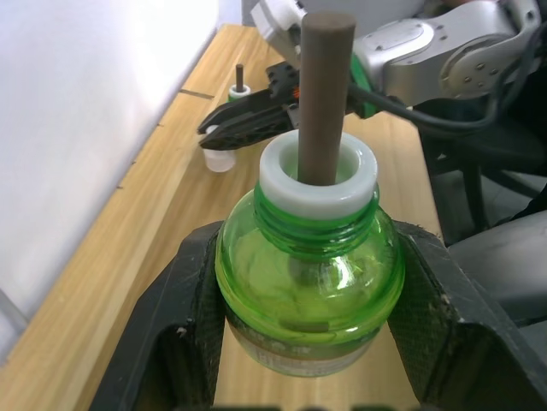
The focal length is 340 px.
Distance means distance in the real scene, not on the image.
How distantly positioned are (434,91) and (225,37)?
1.188ft

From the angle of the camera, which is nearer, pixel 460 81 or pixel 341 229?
pixel 341 229

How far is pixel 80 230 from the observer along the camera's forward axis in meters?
0.274

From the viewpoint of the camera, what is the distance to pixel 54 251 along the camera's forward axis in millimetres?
247

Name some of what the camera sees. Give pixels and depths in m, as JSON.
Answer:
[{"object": "green liquid bottle", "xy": [308, 282], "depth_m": 0.065}]

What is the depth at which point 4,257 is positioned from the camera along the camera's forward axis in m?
0.206

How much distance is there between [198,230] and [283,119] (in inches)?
7.91

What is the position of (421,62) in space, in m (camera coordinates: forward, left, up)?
(0.227, -0.100, 0.096)

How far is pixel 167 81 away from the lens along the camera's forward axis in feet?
1.265

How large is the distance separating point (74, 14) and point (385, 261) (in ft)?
0.874

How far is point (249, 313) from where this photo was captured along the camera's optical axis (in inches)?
2.63

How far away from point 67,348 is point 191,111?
0.261 metres

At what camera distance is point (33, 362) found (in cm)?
21.0

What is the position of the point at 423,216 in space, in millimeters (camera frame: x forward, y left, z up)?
(299, -133, -11)

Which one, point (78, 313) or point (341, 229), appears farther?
point (78, 313)

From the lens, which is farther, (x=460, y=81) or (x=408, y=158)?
(x=408, y=158)

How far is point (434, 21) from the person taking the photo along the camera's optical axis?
234 mm

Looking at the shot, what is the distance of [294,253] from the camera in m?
0.064
